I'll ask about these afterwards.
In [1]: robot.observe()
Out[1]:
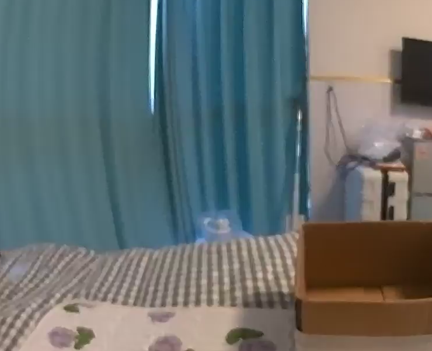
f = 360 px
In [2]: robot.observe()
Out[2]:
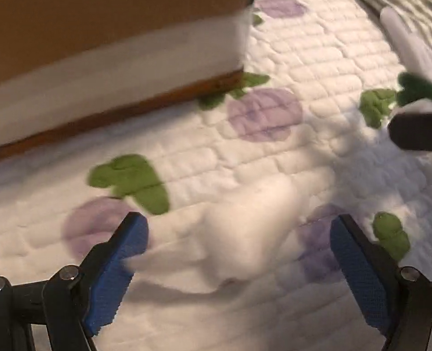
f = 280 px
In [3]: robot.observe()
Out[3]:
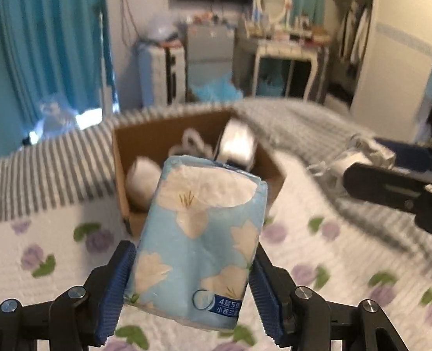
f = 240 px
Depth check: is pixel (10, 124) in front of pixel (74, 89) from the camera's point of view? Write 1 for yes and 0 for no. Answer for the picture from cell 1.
1

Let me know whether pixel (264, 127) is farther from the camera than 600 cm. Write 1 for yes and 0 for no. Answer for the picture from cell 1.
0

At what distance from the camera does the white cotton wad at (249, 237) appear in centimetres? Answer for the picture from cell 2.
11 cm

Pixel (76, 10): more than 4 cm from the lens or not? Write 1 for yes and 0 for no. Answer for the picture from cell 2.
1

